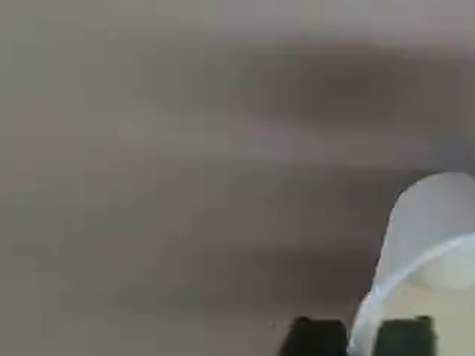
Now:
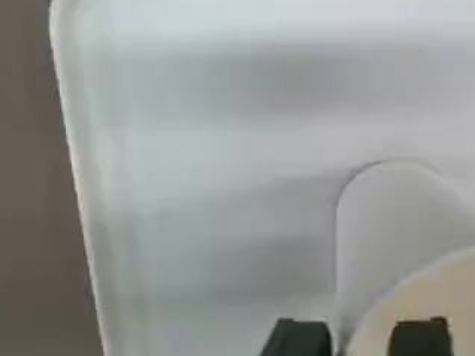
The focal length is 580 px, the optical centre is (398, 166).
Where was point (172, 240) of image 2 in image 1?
out of view
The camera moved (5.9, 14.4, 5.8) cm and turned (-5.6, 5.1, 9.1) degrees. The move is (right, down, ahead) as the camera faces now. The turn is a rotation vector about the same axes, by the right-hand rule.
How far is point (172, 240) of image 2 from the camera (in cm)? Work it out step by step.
Same point in image 1: out of view, so can't triangulate
Depth ≈ 24.2 cm
